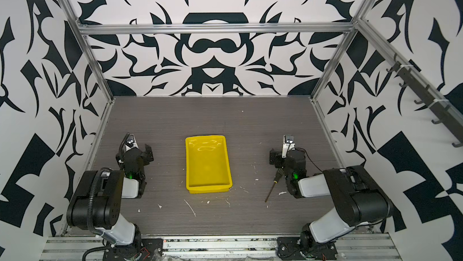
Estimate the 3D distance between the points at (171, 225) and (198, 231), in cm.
10.1
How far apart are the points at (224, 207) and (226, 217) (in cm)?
4.0
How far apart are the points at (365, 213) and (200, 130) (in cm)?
74.8
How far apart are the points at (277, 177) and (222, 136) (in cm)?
29.0
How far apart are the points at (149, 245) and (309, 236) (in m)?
0.53
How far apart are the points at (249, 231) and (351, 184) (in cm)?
41.0
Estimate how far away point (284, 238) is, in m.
0.77
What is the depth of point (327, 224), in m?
0.58
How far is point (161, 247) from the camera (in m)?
0.76
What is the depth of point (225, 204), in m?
0.86
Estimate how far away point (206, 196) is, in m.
0.88
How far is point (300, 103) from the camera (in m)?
1.23
